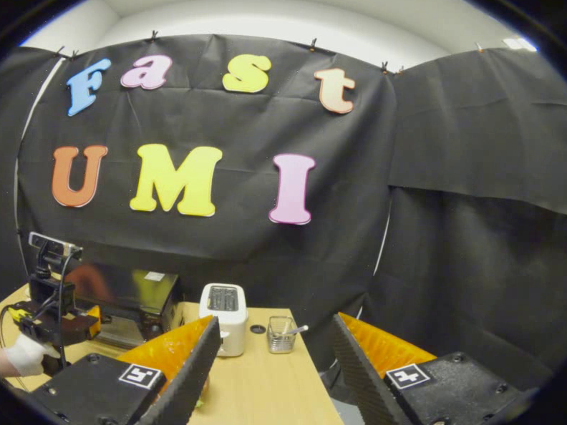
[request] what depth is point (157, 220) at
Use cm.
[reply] 78.8 centimeters.
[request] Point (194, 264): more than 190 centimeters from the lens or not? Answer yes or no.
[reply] No.
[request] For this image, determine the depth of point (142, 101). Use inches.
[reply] The depth is 28.0 inches.
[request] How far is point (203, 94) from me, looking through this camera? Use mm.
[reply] Point (203, 94) sits about 773 millimeters away.
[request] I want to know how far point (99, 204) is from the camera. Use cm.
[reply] It's 70.9 centimeters away.
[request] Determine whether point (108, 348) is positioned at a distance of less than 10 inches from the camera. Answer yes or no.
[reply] No.
